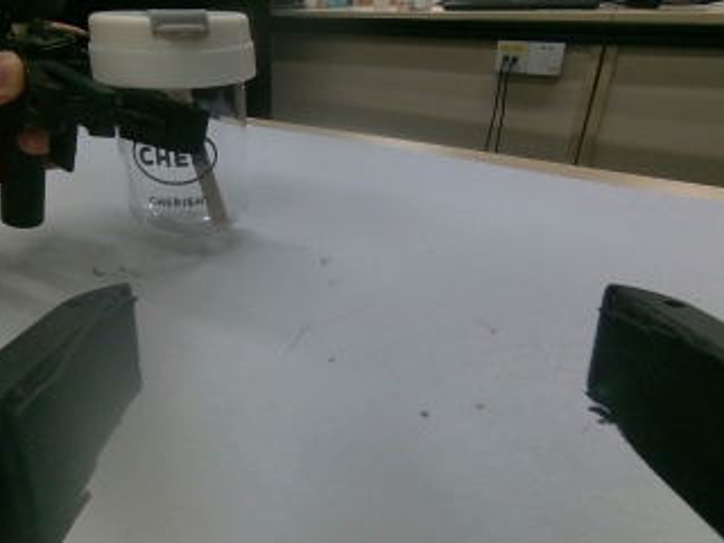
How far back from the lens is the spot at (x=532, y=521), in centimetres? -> 15.4 cm
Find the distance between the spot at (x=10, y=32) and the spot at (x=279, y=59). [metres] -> 1.575 m
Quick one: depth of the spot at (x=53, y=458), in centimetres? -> 6.2 cm
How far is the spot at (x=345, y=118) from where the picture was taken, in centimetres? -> 167.6 cm
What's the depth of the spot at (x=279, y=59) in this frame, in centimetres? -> 166.6 cm
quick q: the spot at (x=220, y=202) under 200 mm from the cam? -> no
